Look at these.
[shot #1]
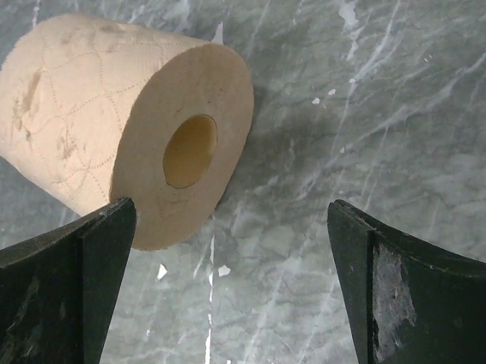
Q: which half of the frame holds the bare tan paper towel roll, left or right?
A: left
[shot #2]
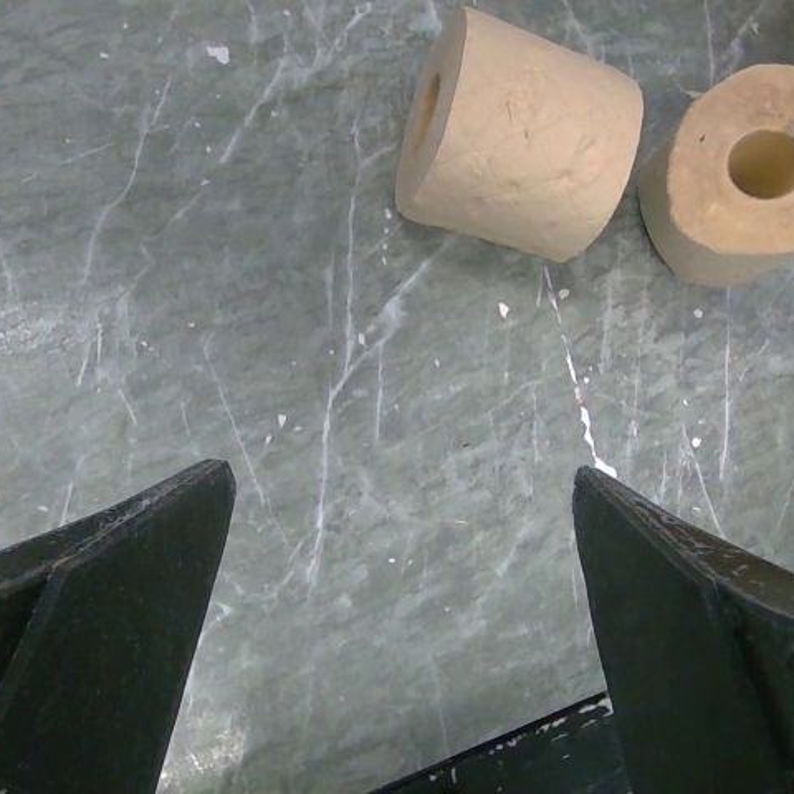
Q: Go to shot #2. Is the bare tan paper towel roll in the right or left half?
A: right
